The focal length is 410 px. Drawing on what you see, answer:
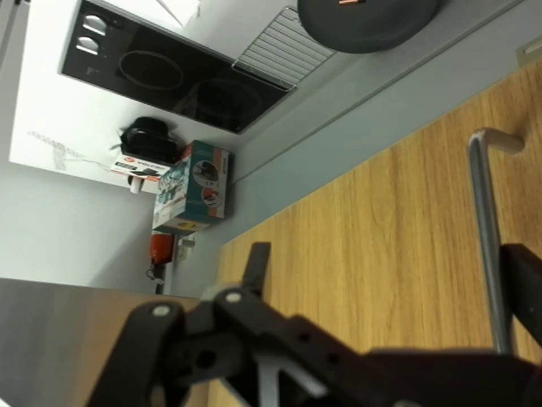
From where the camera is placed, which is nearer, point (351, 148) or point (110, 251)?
point (351, 148)

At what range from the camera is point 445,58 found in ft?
2.515

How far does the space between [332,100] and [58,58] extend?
65.5 cm

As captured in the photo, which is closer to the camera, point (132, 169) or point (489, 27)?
point (489, 27)

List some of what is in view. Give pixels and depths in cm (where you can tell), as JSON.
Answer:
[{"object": "wire rack", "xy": [285, 51]}, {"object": "cooktop", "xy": [191, 85], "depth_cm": 108.6}, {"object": "metal handle", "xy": [484, 198]}, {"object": "dark round platter", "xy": [370, 29], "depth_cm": 83.5}]

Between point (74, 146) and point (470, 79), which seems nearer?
point (470, 79)

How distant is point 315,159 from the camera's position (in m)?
1.047

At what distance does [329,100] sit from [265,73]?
0.565 ft

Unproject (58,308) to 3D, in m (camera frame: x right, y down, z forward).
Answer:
(-0.214, 0.107, 0.437)

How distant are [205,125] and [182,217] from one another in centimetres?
29.4

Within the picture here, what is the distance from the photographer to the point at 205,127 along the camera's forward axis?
1.287 metres

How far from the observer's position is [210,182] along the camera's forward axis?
1314mm

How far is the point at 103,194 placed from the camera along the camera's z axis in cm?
175.3

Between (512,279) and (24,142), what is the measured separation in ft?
5.262

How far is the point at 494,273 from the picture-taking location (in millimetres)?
150

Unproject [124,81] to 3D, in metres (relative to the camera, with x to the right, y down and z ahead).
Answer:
(-0.371, -0.310, 1.086)

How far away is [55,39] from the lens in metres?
0.948

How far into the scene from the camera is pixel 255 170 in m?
1.276
